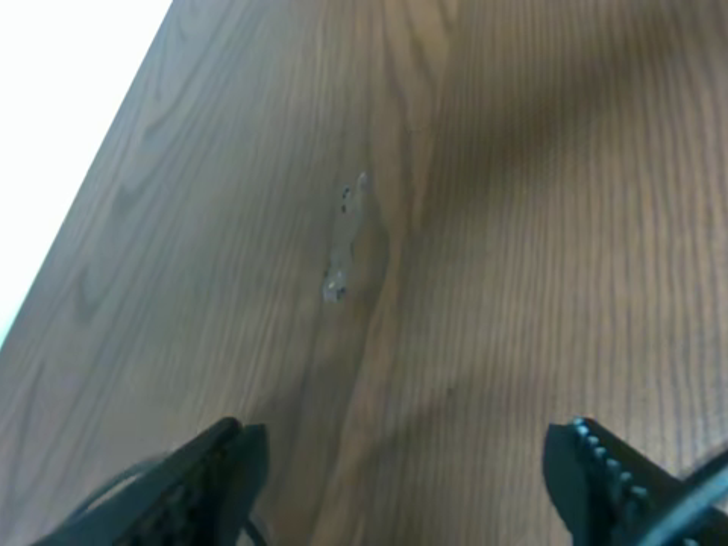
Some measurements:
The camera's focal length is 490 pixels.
At what distance from the camera does point 607,369 appear? Round it. Reply in plain English.
The camera depth at point 607,369 is 19 cm.

Find the real distance, not the image one, between point 323,511 and point 375,244. Round it. Reply in plain English.
The distance of point 323,511 from point 375,244 is about 13 cm.

How far back from the lens is point 646,64? Round it. Reply in plain English.
The camera is separated from point 646,64 by 24 cm.

need distance point 137,469 to point 646,64
Round it. Reply in plain English.
The distance from point 137,469 to point 646,64 is 35 cm.

How do point 381,53 and point 375,244 compare, which is closer to the camera? Reply in plain English.
Of point 381,53 and point 375,244, the camera is closer to point 375,244.

